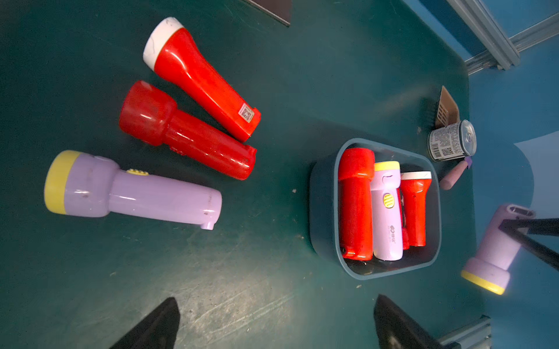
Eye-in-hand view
Prompt: Where does the red flashlight at x=152, y=120 lie vertically with respect to the gripper's line of approach, according to the wrist camera?
Response: 5.9 centimetres up.

Prompt: Project the fingertip-to-red flashlight at x=152, y=120 vector onto the approach axis: how long is it?
Response: Around 10.3 centimetres.

Prompt: How far to the side of the end effector does the red flashlight at x=152, y=120 lie?
Response: 10.2 centimetres to the left.

